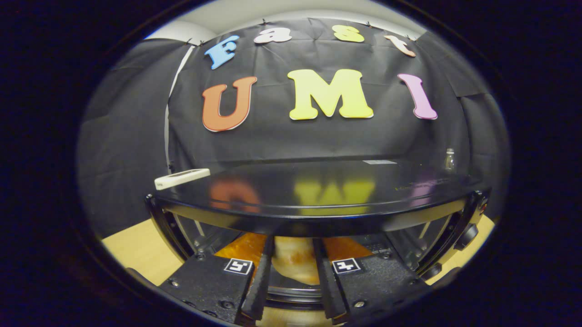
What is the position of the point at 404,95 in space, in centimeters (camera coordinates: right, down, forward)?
(52.9, -38.0, 45.4)

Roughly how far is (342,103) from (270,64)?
42.7 centimetres

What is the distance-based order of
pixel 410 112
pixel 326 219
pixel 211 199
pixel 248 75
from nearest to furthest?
pixel 326 219 → pixel 211 199 → pixel 410 112 → pixel 248 75

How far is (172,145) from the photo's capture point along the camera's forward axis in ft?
2.044

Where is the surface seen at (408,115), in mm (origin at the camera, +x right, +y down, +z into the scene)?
(516, -259, 463)

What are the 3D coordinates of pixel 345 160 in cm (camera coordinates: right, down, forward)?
(20.8, -2.8, 54.9)

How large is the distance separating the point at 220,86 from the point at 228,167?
0.494 m

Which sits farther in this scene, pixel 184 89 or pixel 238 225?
pixel 184 89

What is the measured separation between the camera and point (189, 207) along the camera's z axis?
0.082m

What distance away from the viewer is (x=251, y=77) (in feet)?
1.884

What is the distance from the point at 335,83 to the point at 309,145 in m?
0.353

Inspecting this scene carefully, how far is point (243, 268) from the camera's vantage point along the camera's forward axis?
0.061 m

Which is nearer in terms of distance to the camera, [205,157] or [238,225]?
[238,225]

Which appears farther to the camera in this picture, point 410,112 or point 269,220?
point 410,112

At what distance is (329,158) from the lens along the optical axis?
0.558 meters

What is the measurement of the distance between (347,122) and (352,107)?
0.082 meters

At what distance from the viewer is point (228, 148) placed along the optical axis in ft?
1.976

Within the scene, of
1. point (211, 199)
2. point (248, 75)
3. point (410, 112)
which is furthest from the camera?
point (248, 75)

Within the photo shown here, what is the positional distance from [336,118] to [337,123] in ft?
0.074

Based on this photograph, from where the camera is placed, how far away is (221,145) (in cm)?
60.5

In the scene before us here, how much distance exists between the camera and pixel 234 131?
1.952 ft

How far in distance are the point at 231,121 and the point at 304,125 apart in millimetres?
327

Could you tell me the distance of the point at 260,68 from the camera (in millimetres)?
569
